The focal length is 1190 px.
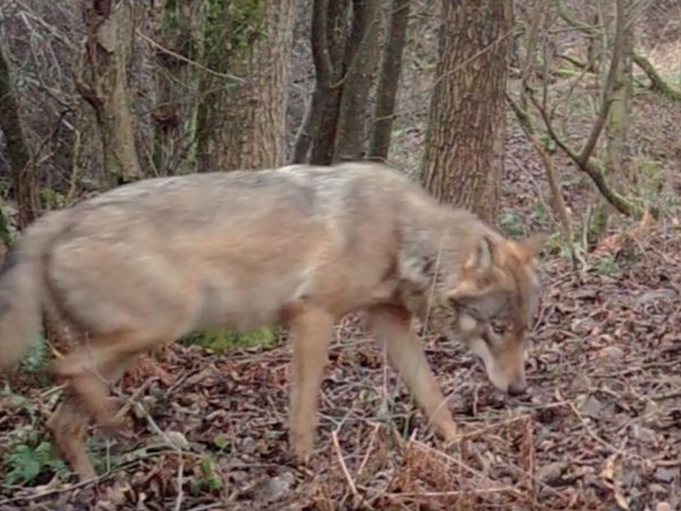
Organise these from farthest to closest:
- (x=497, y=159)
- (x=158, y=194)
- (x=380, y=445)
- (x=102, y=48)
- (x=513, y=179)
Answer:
(x=513, y=179) → (x=497, y=159) → (x=102, y=48) → (x=158, y=194) → (x=380, y=445)

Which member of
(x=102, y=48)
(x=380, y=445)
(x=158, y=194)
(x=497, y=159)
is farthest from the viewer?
(x=497, y=159)

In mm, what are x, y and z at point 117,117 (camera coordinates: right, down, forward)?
(-1502, -930, 7974)

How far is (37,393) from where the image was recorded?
765 cm

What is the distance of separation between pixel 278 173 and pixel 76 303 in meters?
1.52

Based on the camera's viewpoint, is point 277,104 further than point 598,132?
No

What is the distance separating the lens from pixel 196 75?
997 centimetres

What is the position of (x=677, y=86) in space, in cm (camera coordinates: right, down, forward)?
(678, -339, 2390)

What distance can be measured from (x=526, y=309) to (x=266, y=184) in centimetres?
167

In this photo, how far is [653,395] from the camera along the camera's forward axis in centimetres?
673

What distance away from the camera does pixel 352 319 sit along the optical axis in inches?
372

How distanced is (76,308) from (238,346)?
8.69 ft

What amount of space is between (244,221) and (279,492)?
1551mm

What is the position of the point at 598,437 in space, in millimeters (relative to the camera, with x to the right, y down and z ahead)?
(1328, 936, 6108)

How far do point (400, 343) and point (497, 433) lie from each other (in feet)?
3.78

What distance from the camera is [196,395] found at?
767cm

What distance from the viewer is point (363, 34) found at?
42.3 ft

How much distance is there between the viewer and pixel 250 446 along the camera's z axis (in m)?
6.79

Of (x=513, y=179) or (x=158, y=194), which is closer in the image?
(x=158, y=194)

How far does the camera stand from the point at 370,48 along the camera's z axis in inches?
509

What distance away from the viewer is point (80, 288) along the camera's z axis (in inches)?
242

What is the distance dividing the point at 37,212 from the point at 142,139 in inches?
139

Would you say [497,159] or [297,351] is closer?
[297,351]
